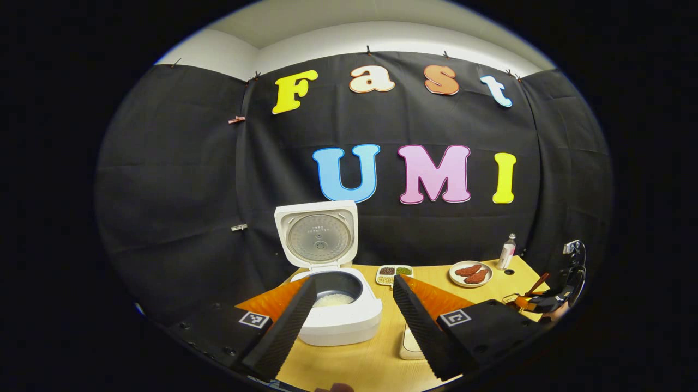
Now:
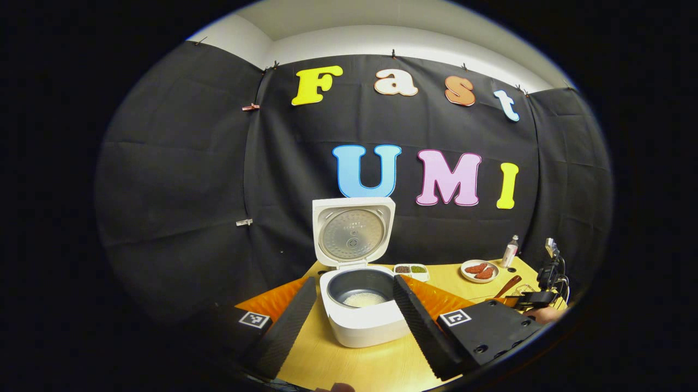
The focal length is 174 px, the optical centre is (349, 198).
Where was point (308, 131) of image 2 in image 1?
[290, 138]
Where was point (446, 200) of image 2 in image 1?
[433, 197]
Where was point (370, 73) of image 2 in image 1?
[345, 73]
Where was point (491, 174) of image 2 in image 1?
[483, 166]
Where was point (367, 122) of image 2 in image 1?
[345, 123]
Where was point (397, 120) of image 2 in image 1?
[374, 118]
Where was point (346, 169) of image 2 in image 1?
[326, 171]
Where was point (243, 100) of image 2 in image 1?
[229, 113]
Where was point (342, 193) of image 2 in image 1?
[325, 196]
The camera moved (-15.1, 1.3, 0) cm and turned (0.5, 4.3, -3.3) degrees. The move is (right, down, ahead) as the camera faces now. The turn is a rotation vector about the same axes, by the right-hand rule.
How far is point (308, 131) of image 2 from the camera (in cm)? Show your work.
Same point in image 1: (290, 138)
Lens distortion: too large to triangulate
Depth by eye ≈ 83.4 cm
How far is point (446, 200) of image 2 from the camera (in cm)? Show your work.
Same point in image 1: (433, 197)
Lens distortion: too large to triangulate
Depth by eye ≈ 78.1 cm
